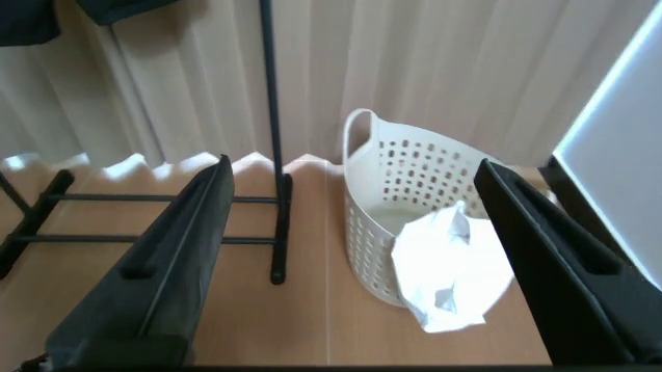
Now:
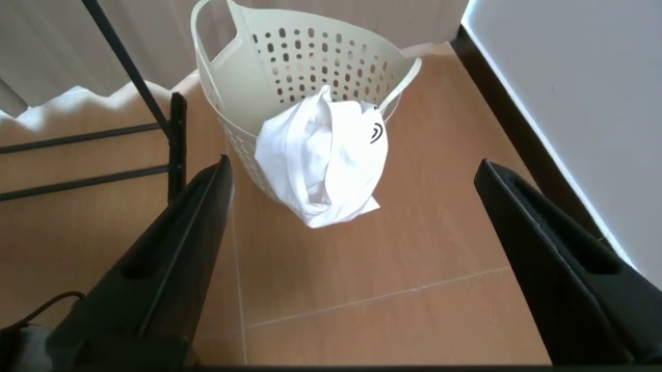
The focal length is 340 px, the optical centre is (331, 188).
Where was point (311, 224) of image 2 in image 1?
[426, 329]
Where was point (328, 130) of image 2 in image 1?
[464, 241]
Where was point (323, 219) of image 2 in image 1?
[442, 326]
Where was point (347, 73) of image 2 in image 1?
[455, 186]
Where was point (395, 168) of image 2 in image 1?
hidden
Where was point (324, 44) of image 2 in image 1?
[440, 158]
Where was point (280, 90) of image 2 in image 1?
[386, 189]
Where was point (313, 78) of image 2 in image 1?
[420, 184]
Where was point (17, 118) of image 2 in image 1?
[152, 170]
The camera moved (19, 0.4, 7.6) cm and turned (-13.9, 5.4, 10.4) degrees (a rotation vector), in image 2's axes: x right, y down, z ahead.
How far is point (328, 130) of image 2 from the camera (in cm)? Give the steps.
In image 1: (464, 241)
Lens distortion: small
With the camera's turn undone = (464, 241) rotated by (13.9, -5.4, -10.4) degrees = (428, 137)
Parallax in x = 428 - 328 = 100 px
Pixels from centre = 428 - 331 = 97 px
Depth = (focal length * move right - pixels from centre * move ahead) / parallax = (340 * 19 - 97 * 7.6) / 100 = (6460 - 737.2) / 100 = 5722.8 / 100 = 57.2 cm
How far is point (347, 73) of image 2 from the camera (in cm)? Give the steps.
In image 1: (455, 186)
Lens distortion: small
With the camera's turn undone = (455, 186) rotated by (13.9, -5.4, -10.4) degrees = (414, 83)
Parallax in x = 414 - 347 = 67 px
Pixels from centre = 414 - 331 = 83 px
Depth = (focal length * move right - pixels from centre * move ahead) / parallax = (340 * 19 - 83 * 7.6) / 67 = (6460 - 630.8) / 67 = 5829.2 / 67 = 87.0 cm
